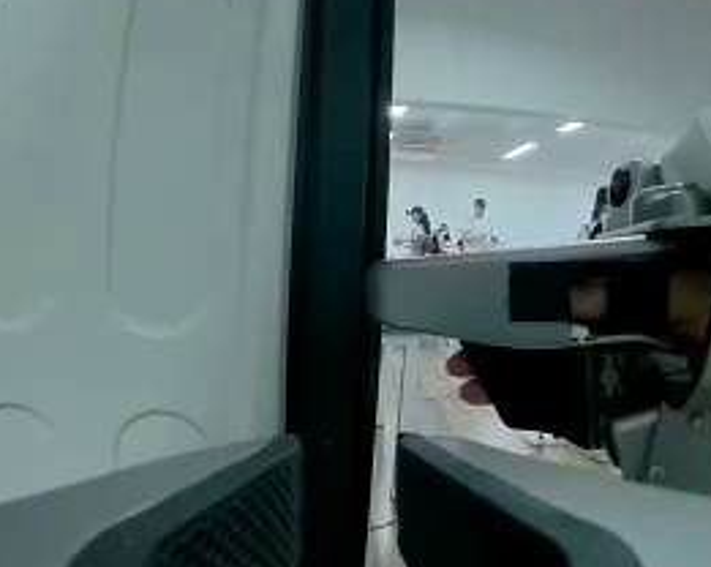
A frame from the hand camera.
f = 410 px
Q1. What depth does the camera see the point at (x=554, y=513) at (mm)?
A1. 70mm, roughly.

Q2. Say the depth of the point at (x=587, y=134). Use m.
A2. It's about 3.934m away.

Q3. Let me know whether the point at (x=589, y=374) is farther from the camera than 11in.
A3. nope

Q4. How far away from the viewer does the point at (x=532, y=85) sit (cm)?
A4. 272.6cm.

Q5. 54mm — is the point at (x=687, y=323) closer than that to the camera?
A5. nope

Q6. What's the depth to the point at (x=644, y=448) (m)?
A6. The point at (x=644, y=448) sits about 0.136m away.

